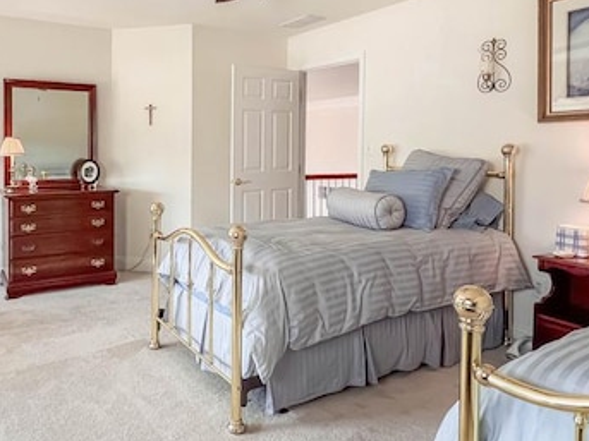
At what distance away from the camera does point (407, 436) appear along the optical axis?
245 cm

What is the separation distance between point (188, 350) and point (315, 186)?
4009mm

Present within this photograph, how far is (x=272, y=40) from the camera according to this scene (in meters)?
5.53

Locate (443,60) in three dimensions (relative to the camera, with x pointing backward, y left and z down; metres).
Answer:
(-4.18, -1.12, -1.24)

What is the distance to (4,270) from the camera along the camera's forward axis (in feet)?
14.3

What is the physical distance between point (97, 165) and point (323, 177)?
2955 millimetres

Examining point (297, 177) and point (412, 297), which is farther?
point (297, 177)

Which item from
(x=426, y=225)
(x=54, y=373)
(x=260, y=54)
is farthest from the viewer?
(x=260, y=54)

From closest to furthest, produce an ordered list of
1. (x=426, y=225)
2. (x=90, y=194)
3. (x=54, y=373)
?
(x=54, y=373) → (x=426, y=225) → (x=90, y=194)

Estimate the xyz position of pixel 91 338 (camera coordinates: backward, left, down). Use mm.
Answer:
(-3335, 1343, 779)

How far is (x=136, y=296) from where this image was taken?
4344mm

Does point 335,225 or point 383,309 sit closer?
point 383,309

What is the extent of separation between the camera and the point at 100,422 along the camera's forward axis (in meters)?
2.33

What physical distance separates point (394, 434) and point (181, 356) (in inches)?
52.0

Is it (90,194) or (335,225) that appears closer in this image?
(335,225)

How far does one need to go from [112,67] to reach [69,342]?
2.97 m

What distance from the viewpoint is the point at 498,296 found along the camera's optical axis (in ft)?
12.3

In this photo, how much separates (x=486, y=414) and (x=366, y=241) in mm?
1680

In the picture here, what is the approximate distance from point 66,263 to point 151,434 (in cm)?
261

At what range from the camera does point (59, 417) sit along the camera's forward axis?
2.34 meters

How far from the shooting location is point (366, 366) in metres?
2.91

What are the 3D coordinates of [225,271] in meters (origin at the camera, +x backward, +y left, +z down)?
(-2.49, 0.34, 0.24)

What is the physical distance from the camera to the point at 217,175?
17.0 feet
